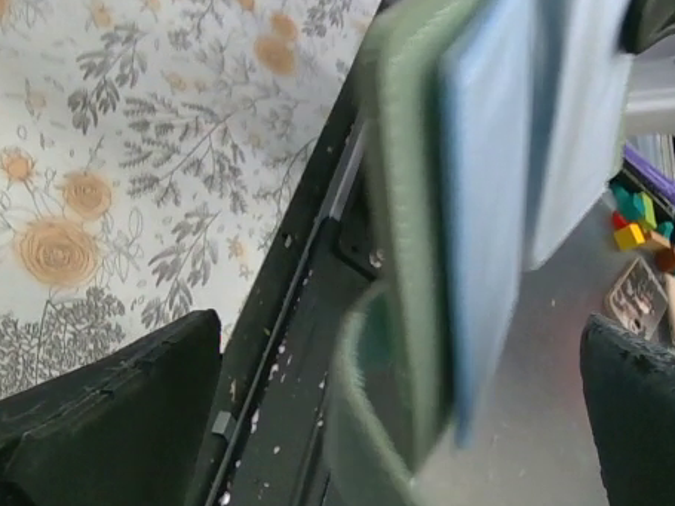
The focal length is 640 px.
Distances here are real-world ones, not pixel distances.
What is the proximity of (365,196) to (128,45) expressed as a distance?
0.205 m

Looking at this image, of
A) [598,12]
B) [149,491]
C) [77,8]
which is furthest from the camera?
[77,8]

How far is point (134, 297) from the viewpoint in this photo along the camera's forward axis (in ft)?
1.239

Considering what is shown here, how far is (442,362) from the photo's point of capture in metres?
0.101

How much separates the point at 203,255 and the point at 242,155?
9.3 cm

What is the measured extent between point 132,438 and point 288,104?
44.4 centimetres

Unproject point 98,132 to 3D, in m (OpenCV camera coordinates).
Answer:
(-0.146, -0.074, 0.408)

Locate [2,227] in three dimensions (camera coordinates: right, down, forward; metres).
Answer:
(-0.174, -0.013, 0.350)

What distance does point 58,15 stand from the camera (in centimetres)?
42.6

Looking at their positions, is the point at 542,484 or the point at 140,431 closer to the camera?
the point at 140,431

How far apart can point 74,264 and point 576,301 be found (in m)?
0.506

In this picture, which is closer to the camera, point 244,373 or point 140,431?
point 140,431

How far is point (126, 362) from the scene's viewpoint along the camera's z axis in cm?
11.2

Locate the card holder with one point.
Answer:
(469, 166)

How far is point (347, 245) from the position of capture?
48.8 cm

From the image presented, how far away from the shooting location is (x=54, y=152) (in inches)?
15.17

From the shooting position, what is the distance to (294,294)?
450 millimetres

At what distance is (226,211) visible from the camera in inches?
17.41
